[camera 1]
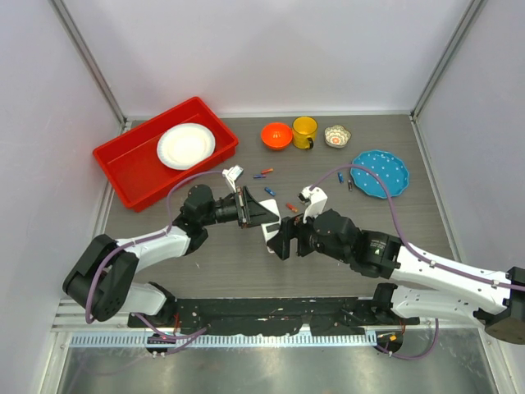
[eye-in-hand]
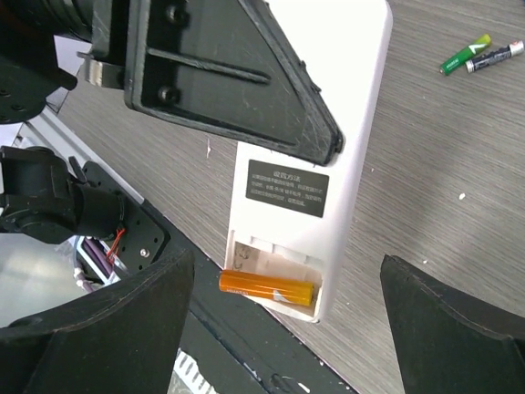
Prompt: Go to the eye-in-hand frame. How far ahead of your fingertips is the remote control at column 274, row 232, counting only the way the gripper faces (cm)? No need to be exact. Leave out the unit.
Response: 1

